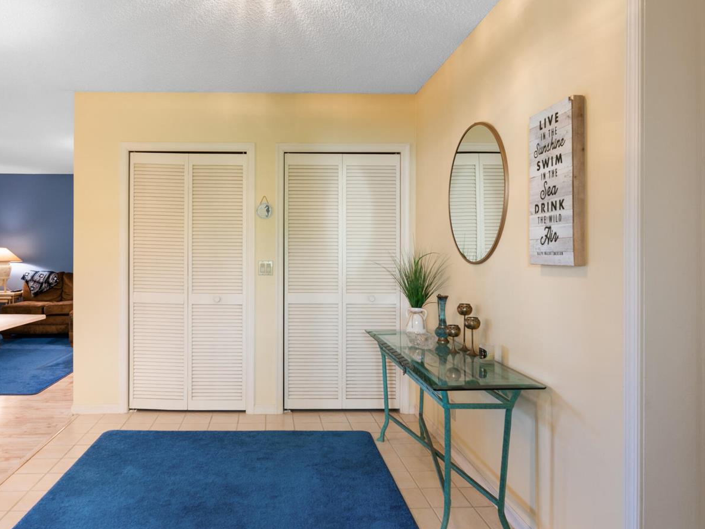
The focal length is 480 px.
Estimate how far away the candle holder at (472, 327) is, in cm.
251.5
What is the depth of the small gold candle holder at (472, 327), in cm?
251.5
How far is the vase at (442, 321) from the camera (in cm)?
280.4
